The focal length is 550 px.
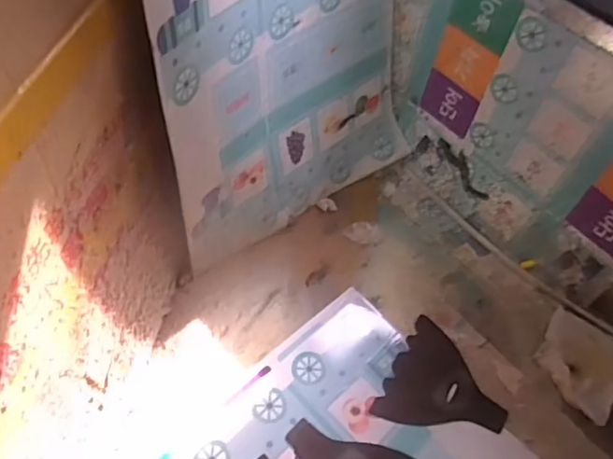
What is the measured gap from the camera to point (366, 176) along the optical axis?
0.808 meters

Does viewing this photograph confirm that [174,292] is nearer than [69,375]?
No

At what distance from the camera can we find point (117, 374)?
571 mm

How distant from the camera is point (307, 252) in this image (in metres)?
0.731

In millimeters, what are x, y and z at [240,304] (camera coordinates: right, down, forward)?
(-82, 94, 686)

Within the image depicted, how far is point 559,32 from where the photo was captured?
0.564 meters

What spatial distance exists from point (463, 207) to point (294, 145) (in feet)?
0.842

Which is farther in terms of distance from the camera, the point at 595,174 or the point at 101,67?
the point at 595,174

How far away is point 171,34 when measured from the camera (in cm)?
46.0

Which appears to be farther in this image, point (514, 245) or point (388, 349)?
point (514, 245)

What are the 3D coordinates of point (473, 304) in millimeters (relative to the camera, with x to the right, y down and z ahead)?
(216, 98, 711)

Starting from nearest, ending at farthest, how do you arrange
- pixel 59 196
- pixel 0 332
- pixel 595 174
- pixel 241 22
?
pixel 0 332, pixel 59 196, pixel 241 22, pixel 595 174

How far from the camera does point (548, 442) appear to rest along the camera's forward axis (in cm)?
61.5

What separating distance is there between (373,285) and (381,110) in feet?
0.849

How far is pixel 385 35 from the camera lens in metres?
0.720

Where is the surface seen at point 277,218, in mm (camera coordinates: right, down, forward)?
(-40, -14, 738)

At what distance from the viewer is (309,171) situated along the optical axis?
29.37 inches

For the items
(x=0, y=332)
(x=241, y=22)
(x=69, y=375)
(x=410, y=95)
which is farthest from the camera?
(x=410, y=95)

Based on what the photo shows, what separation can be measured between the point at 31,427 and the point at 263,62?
1.351ft

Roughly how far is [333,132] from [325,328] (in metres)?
0.266

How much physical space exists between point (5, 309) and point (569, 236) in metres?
0.619

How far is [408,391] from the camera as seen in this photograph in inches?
25.08

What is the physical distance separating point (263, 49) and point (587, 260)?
1.530 feet
